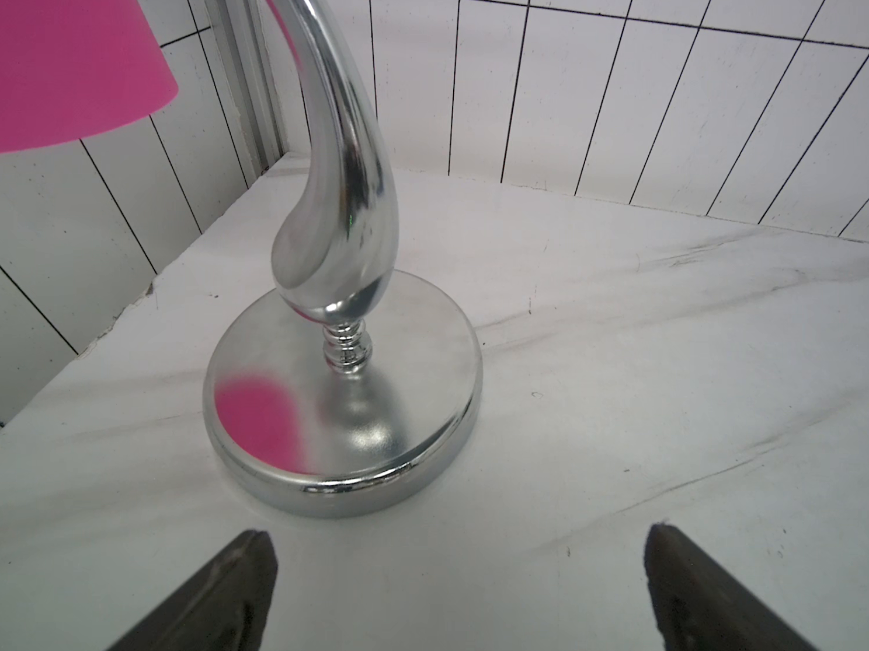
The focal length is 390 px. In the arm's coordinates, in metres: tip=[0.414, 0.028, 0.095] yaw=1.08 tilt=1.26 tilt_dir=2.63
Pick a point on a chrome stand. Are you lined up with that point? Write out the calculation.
Chrome stand: at (340, 399)
Going straight down, the gripper lands at: (423, 616)
Gap right in the image ≈ -0.043 m
Gap up in the image ≈ 0.079 m
Image right, in the arm's axes = (cos(yaw), sin(yaw)) = (cos(1.08), sin(1.08)) = (0.471, 0.882)
Image up, in the arm's axes = (-sin(yaw), cos(yaw)) = (-0.882, 0.471)
Move = gap right × image right + gap up × image up = -0.043 × (0.471, 0.882) + 0.079 × (-0.882, 0.471) = (-0.090, -0.001) m
Target = tip + move = (0.414, 0.028) + (-0.090, -0.001) = (0.324, 0.027) m
Distance to move = √((-0.090)² + (-0.001)²) = 0.090 m
Lined up (within 0.02 m)? 0.090 ≥ 0.02, so no
